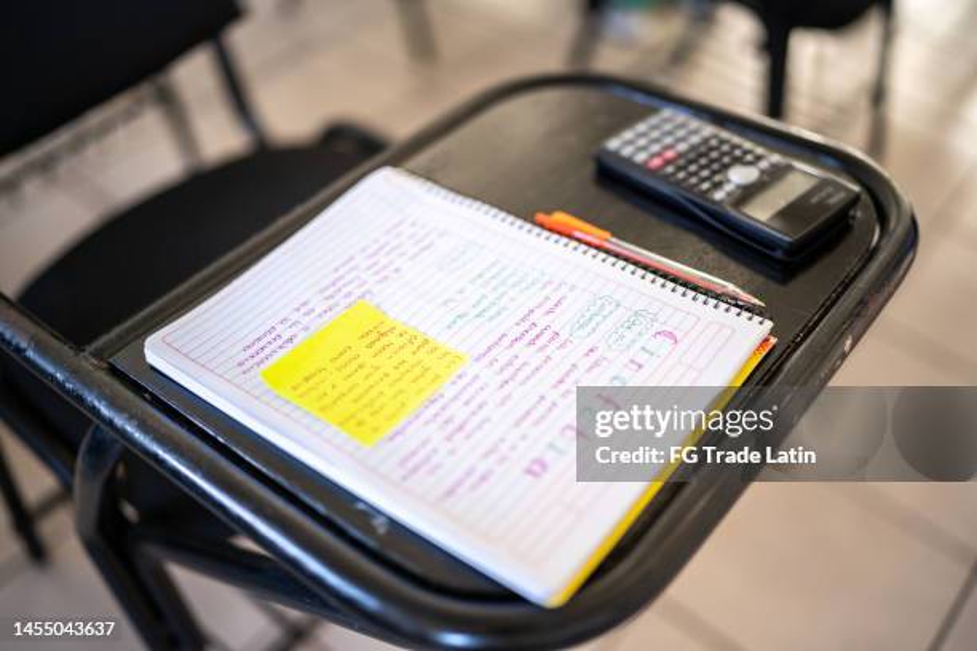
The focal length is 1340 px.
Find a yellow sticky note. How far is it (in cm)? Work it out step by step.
Location: (363, 372)
Endpoints: (262, 378), (466, 359)
Span in pixels = √((466 − 262)² + (378 − 359)²) = 205 px
Physical span ≈ 10.5 cm
Depth = focal length × physical span / span in pixels = 1340 × 10.5 / 205 = 68.6 cm
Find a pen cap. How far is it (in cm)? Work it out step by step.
Location: (570, 225)
Endpoints: (537, 216), (610, 235)
Span in pixels = √((610 − 537)² + (235 − 216)²) = 75 px
Physical span ≈ 4.4 cm
Depth = focal length × physical span / span in pixels = 1340 × 4.4 / 75 = 78.6 cm
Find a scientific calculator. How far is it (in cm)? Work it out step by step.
Location: (731, 179)
Endpoints: (610, 138), (843, 220)
Span in pixels = √((843 − 610)² + (220 − 138)²) = 247 px
Physical span ≈ 14.5 cm
Depth = focal length × physical span / span in pixels = 1340 × 14.5 / 247 = 78.7 cm
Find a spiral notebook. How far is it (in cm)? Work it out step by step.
Location: (452, 369)
Endpoints: (174, 321), (706, 407)
Span in pixels = √((706 − 174)² + (407 − 321)²) = 539 px
Physical span ≈ 27.8 cm
Depth = focal length × physical span / span in pixels = 1340 × 27.8 / 539 = 69.1 cm
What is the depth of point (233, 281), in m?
0.75
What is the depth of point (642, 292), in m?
0.72
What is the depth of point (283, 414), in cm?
67.1
